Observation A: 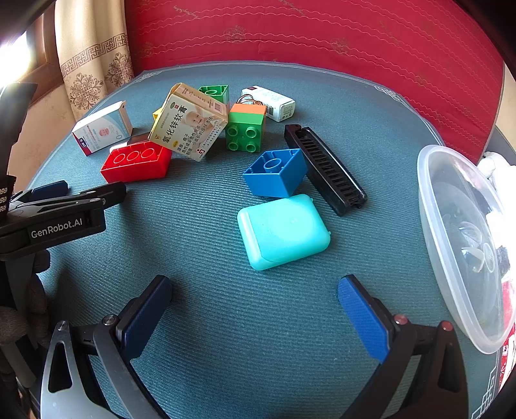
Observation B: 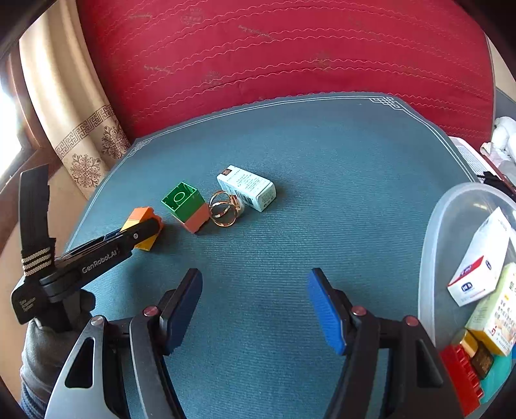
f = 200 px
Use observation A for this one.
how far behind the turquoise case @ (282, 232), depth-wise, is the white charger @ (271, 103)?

7.9 centimeters.

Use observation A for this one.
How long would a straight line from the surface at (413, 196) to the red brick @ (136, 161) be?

25.5 centimeters.

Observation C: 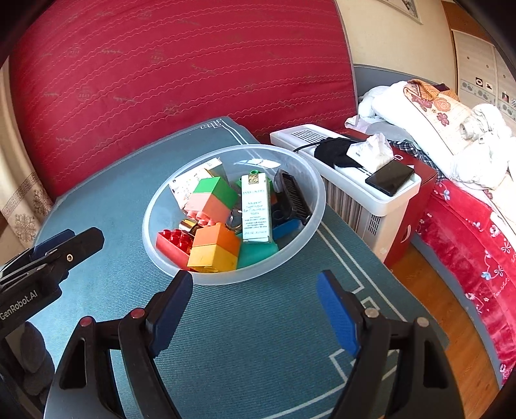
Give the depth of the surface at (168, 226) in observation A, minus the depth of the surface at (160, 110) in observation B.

-38.1 centimeters.

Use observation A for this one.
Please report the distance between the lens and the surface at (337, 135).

19.1 centimeters.

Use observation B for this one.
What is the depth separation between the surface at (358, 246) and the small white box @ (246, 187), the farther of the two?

4.6 centimeters.

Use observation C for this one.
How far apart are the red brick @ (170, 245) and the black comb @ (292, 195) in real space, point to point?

13.6 centimeters.

